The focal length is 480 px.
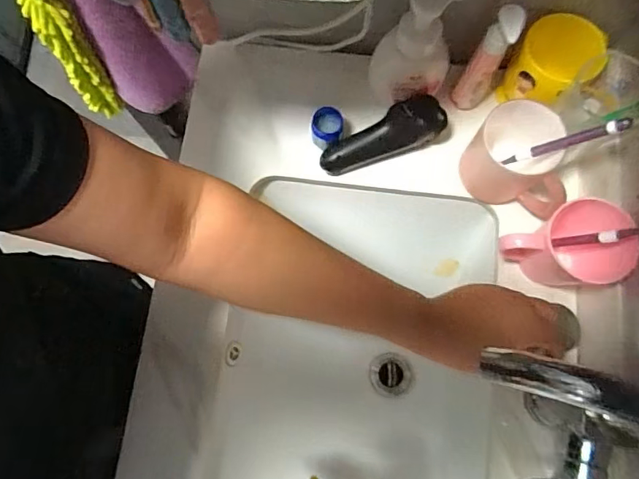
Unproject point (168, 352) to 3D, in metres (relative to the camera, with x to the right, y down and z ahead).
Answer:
(-0.173, 0.130, 0.545)

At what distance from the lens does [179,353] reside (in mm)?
548

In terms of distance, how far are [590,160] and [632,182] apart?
0.054 m

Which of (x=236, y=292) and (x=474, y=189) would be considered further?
(x=474, y=189)

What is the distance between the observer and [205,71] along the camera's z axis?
23.88 inches

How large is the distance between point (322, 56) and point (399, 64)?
129 millimetres

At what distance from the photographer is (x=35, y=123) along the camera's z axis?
233 mm

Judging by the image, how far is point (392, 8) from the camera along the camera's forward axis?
54.6 cm

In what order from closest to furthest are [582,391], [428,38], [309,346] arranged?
[582,391] < [428,38] < [309,346]

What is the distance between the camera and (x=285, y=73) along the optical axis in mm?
614

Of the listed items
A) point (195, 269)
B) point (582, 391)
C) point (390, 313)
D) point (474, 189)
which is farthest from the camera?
point (474, 189)

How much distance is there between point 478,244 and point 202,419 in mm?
407

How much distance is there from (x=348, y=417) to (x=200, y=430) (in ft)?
0.729

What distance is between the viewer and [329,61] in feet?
2.024

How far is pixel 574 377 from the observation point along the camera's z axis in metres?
0.286

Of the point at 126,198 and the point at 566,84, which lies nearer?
the point at 126,198

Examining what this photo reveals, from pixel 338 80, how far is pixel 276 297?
334 millimetres

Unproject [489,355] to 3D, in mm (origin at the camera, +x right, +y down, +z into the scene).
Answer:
(116, 79, 330)

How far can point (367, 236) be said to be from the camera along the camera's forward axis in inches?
26.25

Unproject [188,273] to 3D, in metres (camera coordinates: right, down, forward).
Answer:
(-0.101, 0.026, 0.366)

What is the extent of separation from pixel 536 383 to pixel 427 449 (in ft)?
1.273

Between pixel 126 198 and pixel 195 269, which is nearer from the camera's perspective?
pixel 126 198

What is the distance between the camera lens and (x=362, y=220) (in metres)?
0.652
